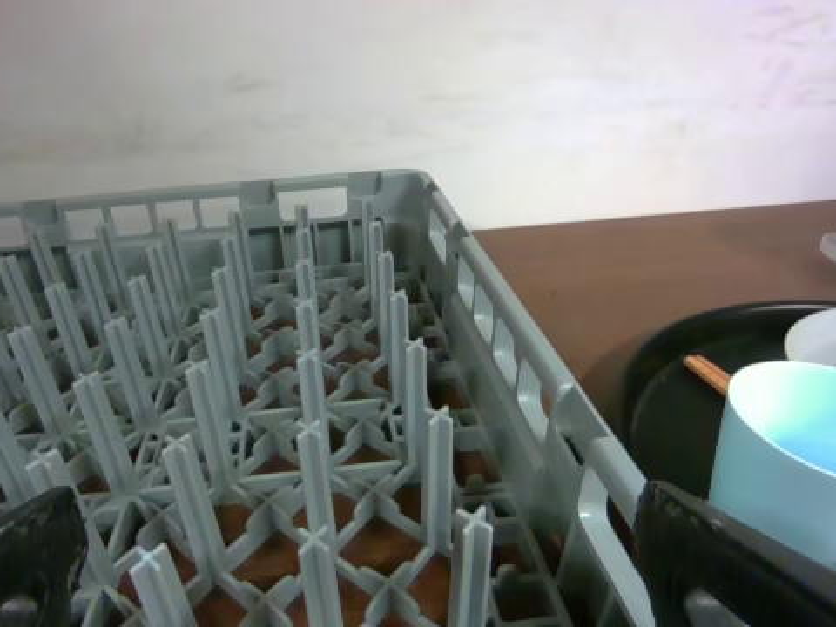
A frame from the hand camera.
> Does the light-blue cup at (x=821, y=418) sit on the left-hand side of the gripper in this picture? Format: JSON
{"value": false}
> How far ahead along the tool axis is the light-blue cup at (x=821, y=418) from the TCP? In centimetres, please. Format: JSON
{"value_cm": 13.8}
